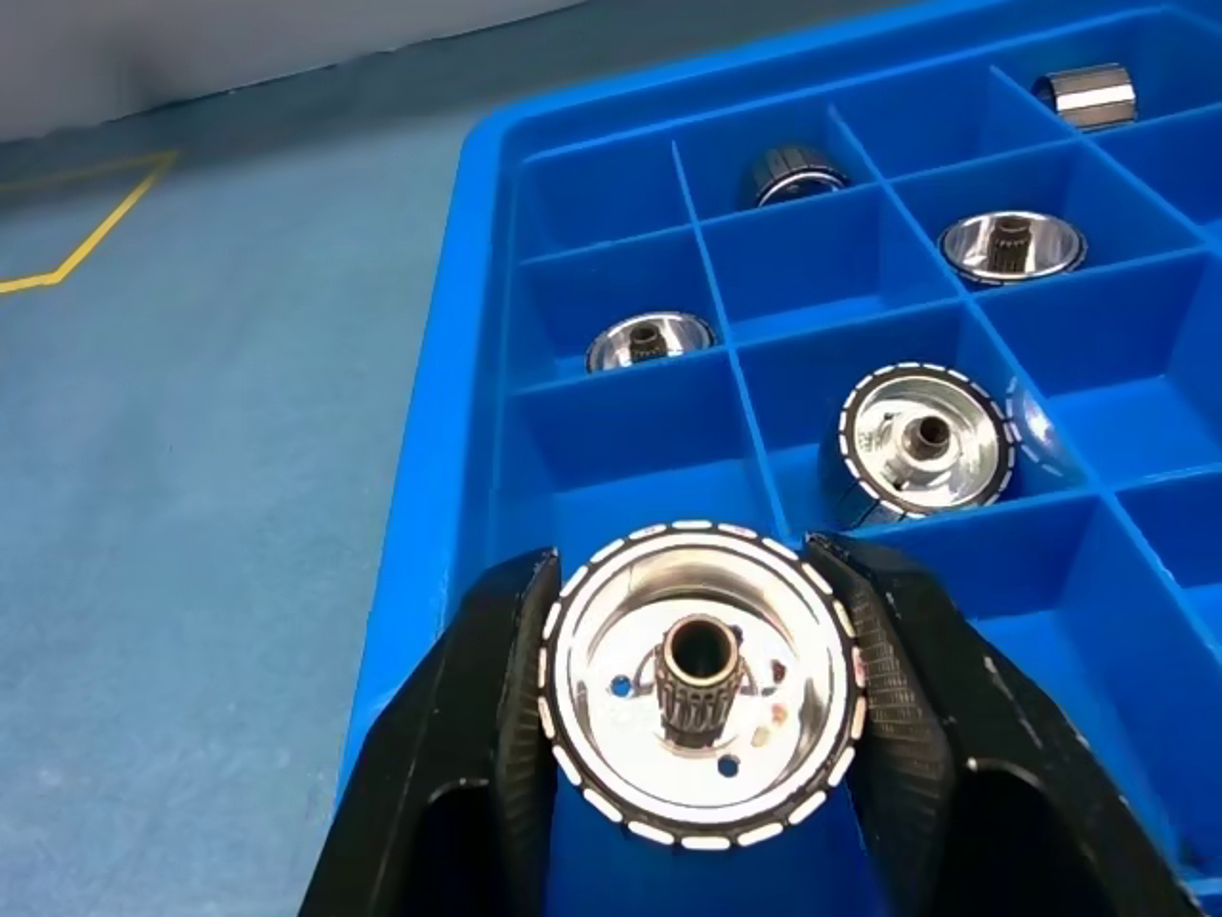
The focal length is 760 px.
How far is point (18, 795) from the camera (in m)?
0.170
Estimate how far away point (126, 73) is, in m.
0.487
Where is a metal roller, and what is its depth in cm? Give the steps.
Location: (919, 444)
Edge pixels: (819, 455), (1006, 424)
Size in the image = sqrt((1006 - 819)^2 + (455 - 424)^2) = 190 px
Actual size: about 3.6 cm
Distance = focal length * actual size / size in the image = 760 * 3.6 / 190 = 14.4 cm
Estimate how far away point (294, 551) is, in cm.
20.5
